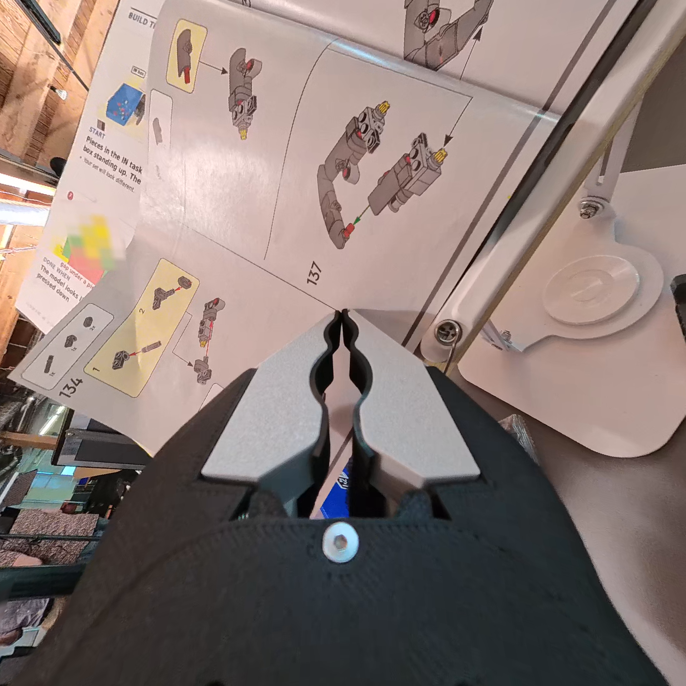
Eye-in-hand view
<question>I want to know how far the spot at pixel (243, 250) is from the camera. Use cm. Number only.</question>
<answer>16.5</answer>
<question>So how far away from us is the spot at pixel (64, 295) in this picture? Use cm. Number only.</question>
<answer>21.4</answer>
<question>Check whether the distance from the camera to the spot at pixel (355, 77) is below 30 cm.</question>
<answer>Yes.</answer>
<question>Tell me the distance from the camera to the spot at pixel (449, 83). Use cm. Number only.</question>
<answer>10.8</answer>
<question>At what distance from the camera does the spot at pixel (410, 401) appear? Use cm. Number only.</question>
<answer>8.2</answer>
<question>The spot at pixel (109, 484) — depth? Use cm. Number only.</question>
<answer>261.7</answer>
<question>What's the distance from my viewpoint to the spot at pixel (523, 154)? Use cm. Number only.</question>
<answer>10.1</answer>
